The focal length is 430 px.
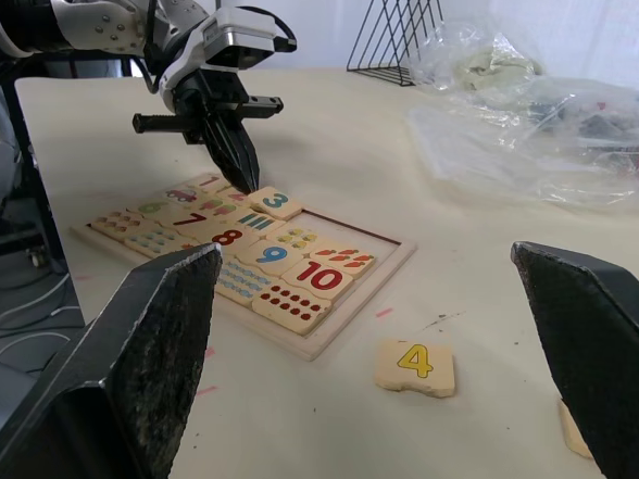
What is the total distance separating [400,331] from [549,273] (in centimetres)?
14.1

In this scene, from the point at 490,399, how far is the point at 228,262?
160 millimetres

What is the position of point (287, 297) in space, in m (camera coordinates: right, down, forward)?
(-0.017, 0.031, 0.231)

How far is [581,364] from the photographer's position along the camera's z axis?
7.5cm

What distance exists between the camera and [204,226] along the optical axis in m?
0.29

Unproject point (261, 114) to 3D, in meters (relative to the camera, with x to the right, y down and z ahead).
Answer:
(-0.052, -0.111, 0.377)

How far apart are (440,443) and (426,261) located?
133 mm

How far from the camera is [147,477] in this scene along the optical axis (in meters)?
0.06

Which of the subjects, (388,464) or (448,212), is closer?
(388,464)

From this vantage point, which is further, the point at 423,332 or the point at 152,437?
the point at 423,332

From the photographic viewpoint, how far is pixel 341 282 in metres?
0.25

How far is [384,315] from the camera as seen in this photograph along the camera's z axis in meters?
0.23

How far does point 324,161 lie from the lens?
426 mm

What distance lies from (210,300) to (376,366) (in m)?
0.12

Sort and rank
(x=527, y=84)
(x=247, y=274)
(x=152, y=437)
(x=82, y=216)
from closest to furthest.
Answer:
(x=152, y=437)
(x=247, y=274)
(x=82, y=216)
(x=527, y=84)

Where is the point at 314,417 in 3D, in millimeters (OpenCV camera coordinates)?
(-2, 72, 173)

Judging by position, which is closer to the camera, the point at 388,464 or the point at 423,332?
the point at 388,464

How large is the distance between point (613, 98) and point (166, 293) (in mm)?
631

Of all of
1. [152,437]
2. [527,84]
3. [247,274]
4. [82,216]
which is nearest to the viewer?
[152,437]

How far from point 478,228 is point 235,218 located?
0.598ft

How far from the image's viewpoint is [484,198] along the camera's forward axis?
0.37 metres

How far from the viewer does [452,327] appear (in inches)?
8.85

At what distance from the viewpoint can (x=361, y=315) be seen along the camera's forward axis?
0.23m
